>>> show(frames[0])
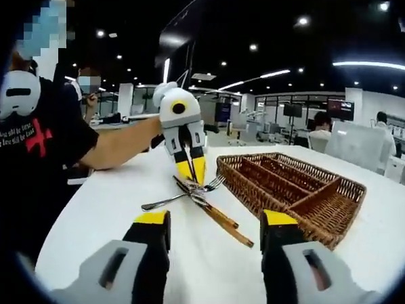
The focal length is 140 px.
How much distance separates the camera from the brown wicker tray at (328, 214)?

176 millimetres.

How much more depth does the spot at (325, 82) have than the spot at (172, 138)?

2842 millimetres.

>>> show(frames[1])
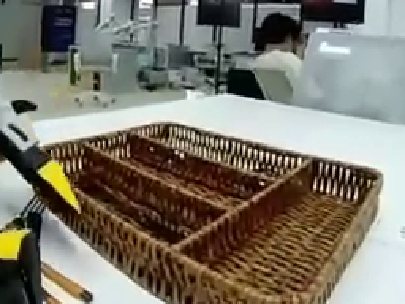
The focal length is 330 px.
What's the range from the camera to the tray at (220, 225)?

267 millimetres.

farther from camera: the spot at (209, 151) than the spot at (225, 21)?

No.

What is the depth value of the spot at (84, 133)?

619 millimetres.

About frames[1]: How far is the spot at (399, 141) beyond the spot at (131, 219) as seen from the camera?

308 millimetres.

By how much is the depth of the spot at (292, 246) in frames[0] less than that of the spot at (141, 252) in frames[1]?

187 millimetres.

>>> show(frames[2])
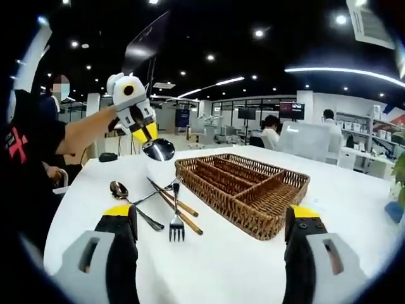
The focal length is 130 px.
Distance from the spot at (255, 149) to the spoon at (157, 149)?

921 millimetres.

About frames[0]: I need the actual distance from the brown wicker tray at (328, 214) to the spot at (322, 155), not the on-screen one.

716 millimetres.

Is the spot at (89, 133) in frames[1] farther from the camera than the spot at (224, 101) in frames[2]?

No.

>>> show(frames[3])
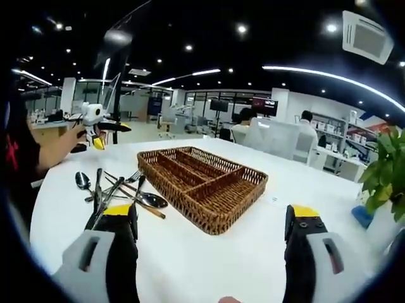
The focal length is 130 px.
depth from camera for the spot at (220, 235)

209 millimetres.

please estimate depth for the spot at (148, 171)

330 millimetres.

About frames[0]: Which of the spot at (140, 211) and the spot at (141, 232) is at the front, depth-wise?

The spot at (141, 232).

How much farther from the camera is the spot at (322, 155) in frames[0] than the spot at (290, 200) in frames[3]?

335 millimetres.

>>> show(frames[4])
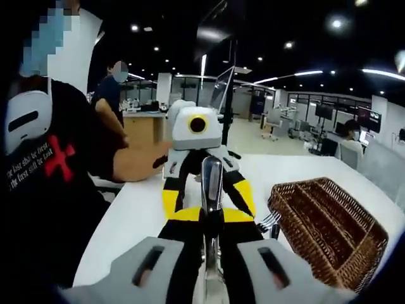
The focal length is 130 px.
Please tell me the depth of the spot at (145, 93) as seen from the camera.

4929 millimetres.

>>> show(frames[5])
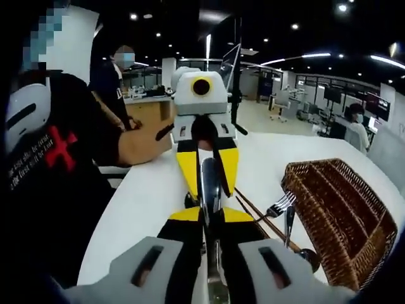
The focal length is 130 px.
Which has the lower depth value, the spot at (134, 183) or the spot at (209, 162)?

The spot at (209, 162).

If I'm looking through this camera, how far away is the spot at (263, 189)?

266 millimetres.

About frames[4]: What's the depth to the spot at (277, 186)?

278 millimetres.

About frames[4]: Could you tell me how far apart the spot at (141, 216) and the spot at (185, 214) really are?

196 millimetres.

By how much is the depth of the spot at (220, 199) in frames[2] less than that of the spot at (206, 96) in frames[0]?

5229 millimetres.

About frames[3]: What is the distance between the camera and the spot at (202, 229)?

210 millimetres.

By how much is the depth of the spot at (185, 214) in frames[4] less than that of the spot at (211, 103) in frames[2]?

5618 millimetres.

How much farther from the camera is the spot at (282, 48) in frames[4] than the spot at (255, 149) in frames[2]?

1447 millimetres.

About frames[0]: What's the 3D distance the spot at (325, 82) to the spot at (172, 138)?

5600 millimetres.

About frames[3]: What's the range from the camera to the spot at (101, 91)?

3724 millimetres.

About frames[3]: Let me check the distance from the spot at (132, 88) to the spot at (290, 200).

6073 millimetres.

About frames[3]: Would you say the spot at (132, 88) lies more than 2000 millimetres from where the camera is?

Yes.

